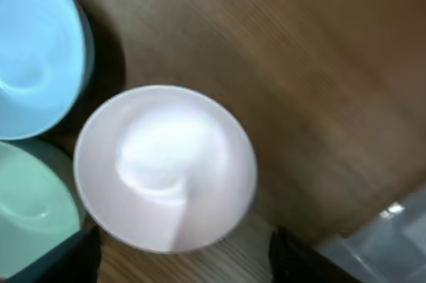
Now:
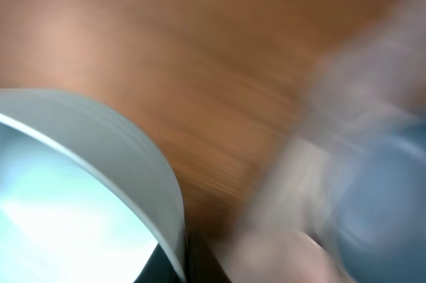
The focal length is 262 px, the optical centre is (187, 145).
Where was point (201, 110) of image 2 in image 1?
[408, 43]
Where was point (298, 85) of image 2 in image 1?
out of view
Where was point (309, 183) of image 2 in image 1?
out of view
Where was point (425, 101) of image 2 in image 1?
out of view
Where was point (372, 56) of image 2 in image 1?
out of view
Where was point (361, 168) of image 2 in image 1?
out of view
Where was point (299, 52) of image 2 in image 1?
out of view
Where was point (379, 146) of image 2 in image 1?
out of view
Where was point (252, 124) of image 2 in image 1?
out of view
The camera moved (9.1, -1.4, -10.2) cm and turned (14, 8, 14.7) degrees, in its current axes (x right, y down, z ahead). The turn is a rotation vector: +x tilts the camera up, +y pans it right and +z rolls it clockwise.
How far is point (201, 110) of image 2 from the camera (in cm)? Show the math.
Match in image 1: (408, 43)
Lens distortion: small
Without the rotation = (408, 43) rotated by (-14, -8, -14.7) degrees = (319, 78)
Disparity in x = 319 - 201 = 118 px
Pixels from centre = 319 - 187 = 132 px
Depth = (focal length · move right - pixels from centre · move ahead) / disparity = (262 · 9.1 - 132 · (-10.2)) / 118 = (2384.2 - (-1346.4)) / 118 = 3730.6 / 118 = 31.6 cm
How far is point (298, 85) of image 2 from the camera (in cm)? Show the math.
Match in image 1: out of view, so can't triangulate
Estimated depth ≈ 32.6 cm
